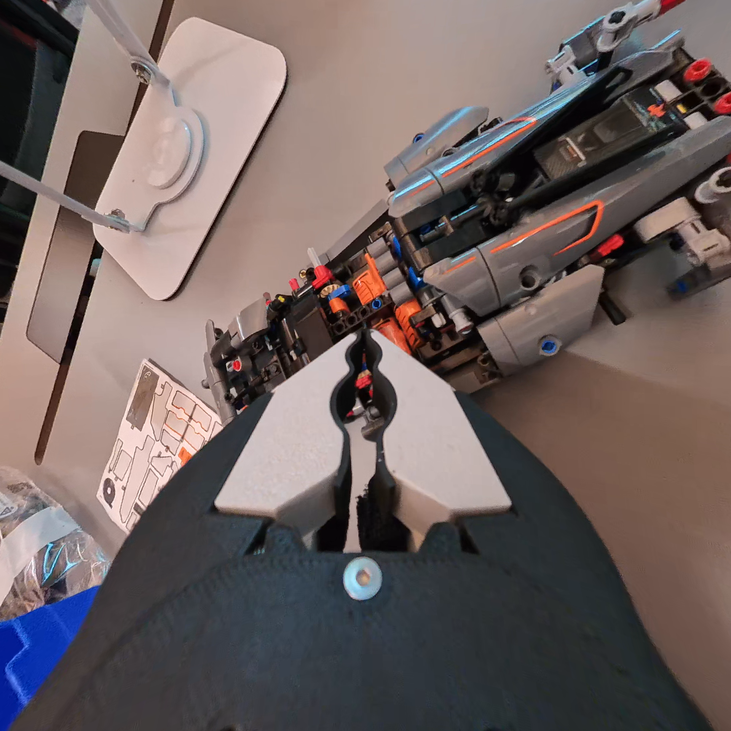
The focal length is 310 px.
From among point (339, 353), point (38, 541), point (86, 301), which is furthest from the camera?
point (86, 301)

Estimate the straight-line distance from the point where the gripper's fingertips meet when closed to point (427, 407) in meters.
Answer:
0.07

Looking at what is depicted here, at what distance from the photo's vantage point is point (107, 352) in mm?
308

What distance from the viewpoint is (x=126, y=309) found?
0.30m

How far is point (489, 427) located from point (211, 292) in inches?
9.75

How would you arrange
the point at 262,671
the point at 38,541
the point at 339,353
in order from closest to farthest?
the point at 262,671 → the point at 339,353 → the point at 38,541

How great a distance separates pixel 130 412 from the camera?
28.6cm

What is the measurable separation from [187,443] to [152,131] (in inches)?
11.53

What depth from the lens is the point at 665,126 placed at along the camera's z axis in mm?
102

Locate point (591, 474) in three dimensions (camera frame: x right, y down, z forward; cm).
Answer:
(10.7, 5.2, 14.5)

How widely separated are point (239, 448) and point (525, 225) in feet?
0.39

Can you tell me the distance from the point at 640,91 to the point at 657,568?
18.9cm

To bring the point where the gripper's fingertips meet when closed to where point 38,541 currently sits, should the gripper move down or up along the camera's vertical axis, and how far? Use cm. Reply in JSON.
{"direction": "down", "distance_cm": 17.0}

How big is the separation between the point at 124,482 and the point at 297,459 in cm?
30.7

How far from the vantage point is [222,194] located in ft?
0.82

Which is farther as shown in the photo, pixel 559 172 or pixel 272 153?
pixel 272 153

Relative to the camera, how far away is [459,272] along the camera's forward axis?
0.373 ft

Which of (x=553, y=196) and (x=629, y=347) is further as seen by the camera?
(x=629, y=347)

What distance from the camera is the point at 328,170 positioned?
0.21 meters

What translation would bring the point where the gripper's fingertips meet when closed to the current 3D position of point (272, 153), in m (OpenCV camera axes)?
(-0.072, -0.148, 0.085)

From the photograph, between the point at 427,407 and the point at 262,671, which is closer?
the point at 262,671

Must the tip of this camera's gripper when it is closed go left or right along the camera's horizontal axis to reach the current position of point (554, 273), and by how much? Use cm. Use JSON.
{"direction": "right", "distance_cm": 7.0}

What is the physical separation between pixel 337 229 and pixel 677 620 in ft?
0.87

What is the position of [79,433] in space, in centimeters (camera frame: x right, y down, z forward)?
(-29.7, 7.1, 31.8)

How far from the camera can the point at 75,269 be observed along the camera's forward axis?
342 mm

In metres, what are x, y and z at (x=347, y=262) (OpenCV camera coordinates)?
(-0.011, -0.063, 0.187)

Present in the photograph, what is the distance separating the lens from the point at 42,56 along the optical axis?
0.74m
